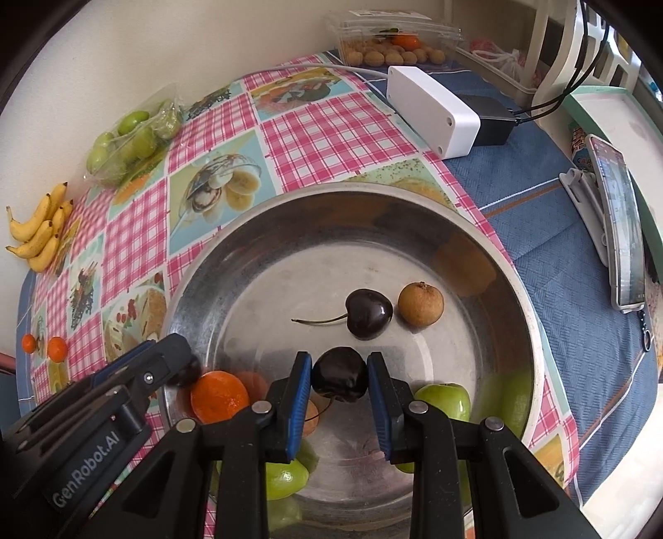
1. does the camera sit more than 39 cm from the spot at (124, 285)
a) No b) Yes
a
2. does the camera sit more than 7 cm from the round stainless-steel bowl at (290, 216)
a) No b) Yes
b
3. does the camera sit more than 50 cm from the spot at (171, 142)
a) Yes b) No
b
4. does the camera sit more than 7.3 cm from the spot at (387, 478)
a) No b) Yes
b
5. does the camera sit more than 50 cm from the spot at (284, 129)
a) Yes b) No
b
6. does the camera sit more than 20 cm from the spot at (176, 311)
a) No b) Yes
a
